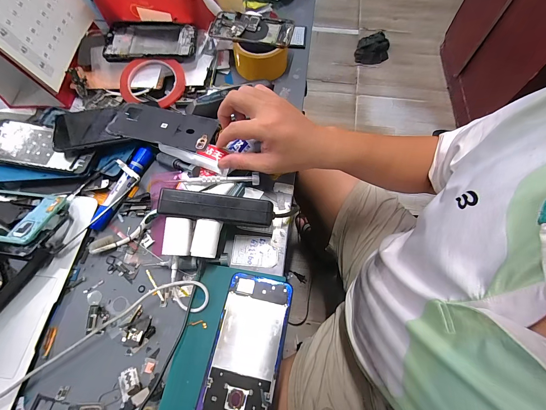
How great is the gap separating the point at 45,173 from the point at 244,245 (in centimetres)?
29.8

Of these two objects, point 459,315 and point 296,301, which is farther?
point 296,301

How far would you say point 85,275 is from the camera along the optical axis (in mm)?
326

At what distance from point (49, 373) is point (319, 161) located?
39.2 cm

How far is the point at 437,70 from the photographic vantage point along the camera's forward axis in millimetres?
1483

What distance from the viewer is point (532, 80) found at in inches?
35.12

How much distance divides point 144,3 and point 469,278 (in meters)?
0.637

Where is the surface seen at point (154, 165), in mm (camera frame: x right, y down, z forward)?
(-179, -59, 390)

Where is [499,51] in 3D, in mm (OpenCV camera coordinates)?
(962, -652, 1101)

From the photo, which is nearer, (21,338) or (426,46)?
(21,338)

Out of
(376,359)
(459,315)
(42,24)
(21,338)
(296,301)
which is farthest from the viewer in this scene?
(296,301)

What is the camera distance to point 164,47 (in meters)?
0.445

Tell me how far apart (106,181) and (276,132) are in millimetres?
257

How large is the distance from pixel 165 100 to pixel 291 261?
2.587ft

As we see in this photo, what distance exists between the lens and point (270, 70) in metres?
0.456

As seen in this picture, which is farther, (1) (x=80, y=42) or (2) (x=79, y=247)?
(1) (x=80, y=42)

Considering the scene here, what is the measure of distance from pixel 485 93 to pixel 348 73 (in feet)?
2.179

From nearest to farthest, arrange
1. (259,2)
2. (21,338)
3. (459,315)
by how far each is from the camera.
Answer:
1. (459,315)
2. (21,338)
3. (259,2)

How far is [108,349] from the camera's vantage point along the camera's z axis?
11.55 inches

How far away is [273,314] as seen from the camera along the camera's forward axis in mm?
287

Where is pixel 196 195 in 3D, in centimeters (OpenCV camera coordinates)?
(-8.8, -1.1, 29.9)

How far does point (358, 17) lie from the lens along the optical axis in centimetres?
179.6

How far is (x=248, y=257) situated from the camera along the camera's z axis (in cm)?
33.6
